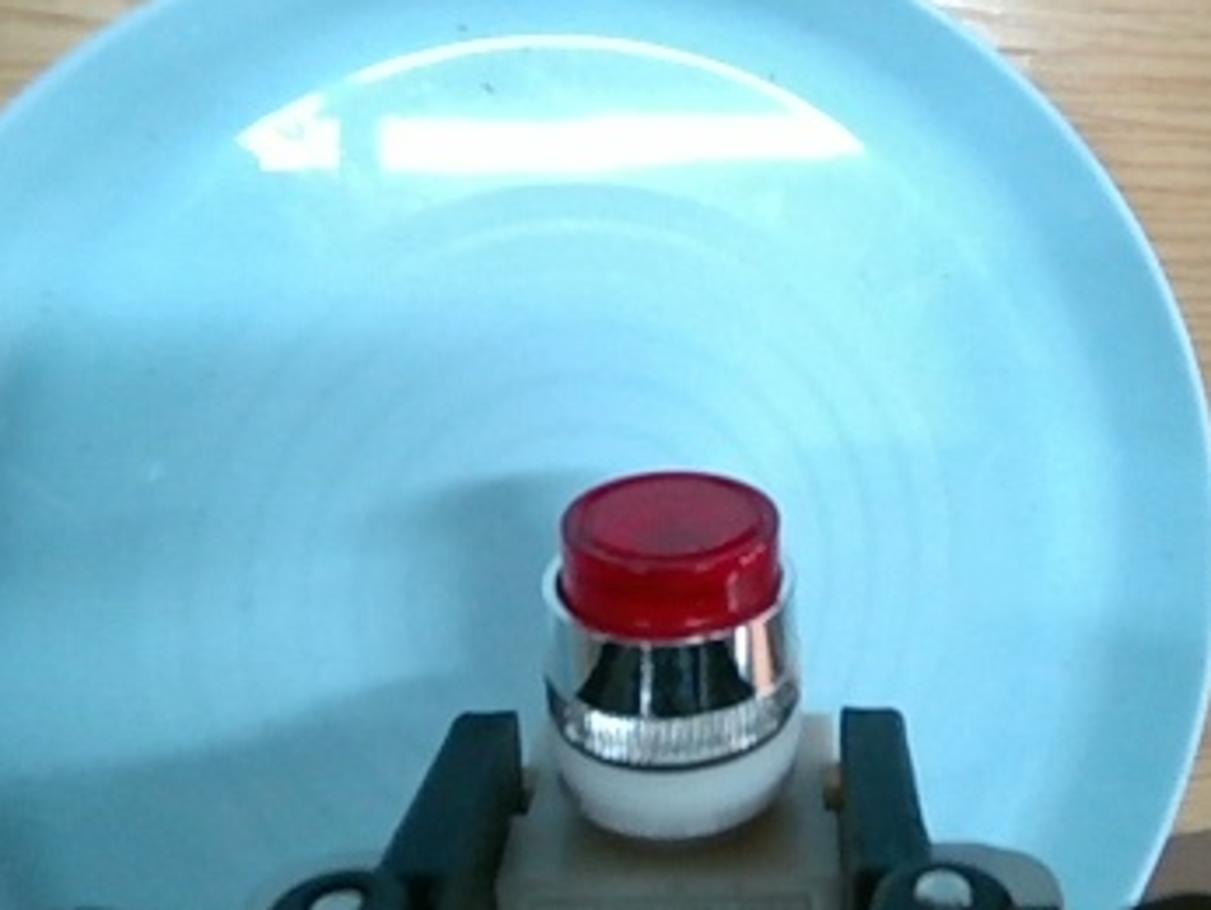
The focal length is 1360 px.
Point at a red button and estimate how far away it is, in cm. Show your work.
Location: (670, 551)
Opposite edges: (565, 556), (778, 556)
Span in pixels = 778 - 565 = 213 px
Physical span ≈ 2.2 cm
Depth = focal length * physical span / span in pixels = 1360 * 2.2 / 213 = 14.0 cm
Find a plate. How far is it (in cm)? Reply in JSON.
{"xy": [467, 208], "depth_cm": 18.9}
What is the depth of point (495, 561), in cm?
19.3
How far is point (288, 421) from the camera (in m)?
0.182
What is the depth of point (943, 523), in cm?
21.9
